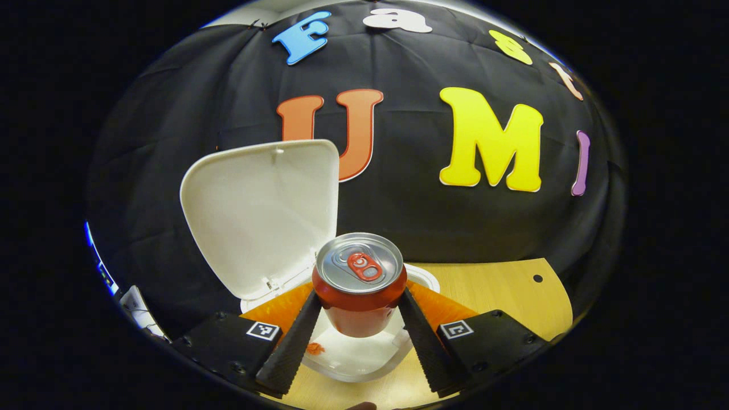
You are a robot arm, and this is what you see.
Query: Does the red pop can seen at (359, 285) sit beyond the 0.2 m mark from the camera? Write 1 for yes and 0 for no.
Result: 0
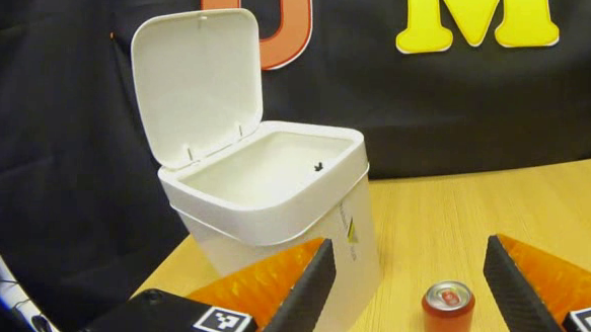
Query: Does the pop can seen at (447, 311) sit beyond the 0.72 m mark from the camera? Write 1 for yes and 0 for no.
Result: 0
